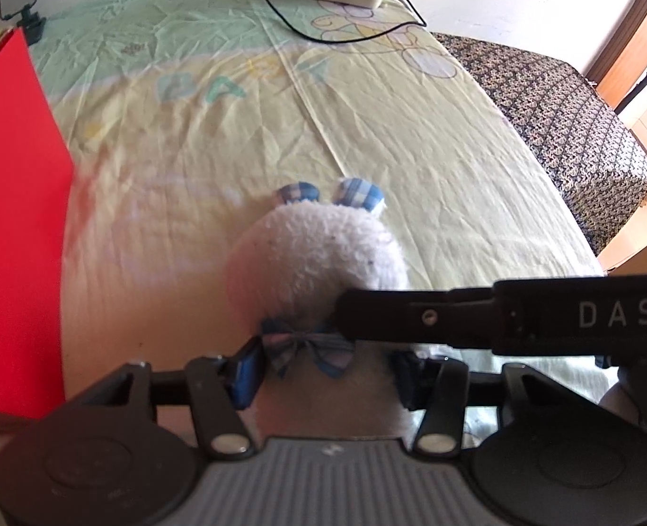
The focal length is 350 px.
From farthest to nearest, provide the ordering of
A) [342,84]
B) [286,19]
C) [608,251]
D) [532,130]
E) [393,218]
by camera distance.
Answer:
[608,251] > [532,130] > [286,19] > [342,84] > [393,218]

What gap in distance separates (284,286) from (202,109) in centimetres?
21.4

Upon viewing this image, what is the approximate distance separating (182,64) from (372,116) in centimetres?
19.4

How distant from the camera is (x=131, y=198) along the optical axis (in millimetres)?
213

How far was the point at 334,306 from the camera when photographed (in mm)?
117

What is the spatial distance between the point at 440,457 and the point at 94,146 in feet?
0.982

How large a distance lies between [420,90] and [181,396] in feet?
1.099

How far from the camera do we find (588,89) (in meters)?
0.725

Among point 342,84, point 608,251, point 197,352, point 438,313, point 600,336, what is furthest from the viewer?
point 608,251

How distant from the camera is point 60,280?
0.588ft

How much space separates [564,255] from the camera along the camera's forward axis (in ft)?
0.806

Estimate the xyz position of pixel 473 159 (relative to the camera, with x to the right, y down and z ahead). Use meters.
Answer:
(0.129, -0.090, 0.277)

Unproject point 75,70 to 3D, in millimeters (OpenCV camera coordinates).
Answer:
(-277, -209, 273)

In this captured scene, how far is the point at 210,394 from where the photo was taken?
80mm

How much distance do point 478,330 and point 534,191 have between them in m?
0.252

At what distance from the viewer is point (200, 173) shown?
9.05 inches

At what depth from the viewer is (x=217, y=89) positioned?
0.895 feet

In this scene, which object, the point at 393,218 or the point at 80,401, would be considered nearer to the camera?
the point at 80,401

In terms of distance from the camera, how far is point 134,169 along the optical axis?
0.736ft

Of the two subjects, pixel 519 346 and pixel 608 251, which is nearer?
pixel 519 346

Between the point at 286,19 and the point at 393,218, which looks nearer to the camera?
the point at 393,218

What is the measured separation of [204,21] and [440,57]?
28.9 cm

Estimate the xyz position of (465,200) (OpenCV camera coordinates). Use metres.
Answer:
(0.109, -0.047, 0.253)
